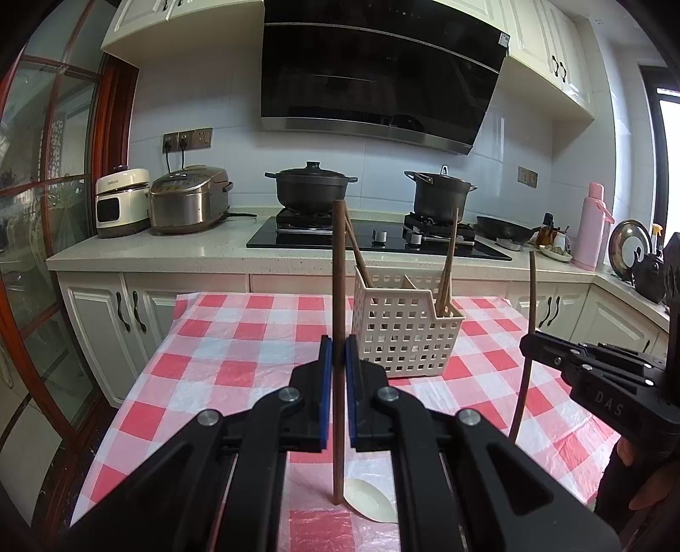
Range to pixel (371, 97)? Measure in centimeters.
approximately 80.0 cm
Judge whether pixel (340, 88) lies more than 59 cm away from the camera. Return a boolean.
true
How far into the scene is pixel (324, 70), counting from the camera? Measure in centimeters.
approximately 70.3 cm
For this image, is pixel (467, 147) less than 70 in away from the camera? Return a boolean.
true
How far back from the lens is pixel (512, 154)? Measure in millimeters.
approximately 1081 mm
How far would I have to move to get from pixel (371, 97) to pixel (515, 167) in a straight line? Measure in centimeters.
approximately 90.7 cm
